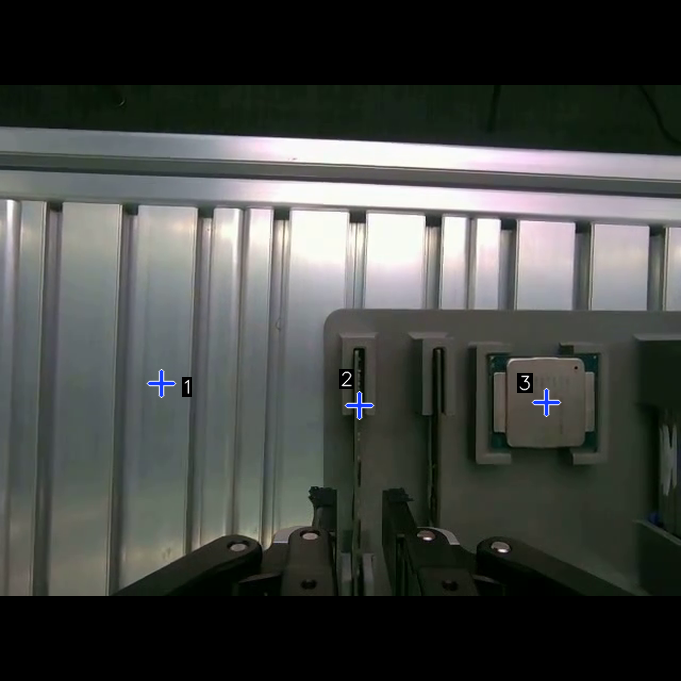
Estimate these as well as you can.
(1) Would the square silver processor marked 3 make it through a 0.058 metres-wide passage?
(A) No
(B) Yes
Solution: (B) Yes
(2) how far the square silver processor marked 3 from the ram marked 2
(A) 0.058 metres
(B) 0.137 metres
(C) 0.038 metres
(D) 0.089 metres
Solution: (D) 0.089 metres
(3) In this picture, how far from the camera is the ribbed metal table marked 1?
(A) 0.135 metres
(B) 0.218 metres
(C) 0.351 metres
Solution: (B) 0.218 metres
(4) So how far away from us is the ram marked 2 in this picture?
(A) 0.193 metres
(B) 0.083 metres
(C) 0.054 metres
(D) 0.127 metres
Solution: (A) 0.193 metres
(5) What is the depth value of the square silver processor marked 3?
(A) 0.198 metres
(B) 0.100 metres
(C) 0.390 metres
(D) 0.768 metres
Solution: (A) 0.198 metres
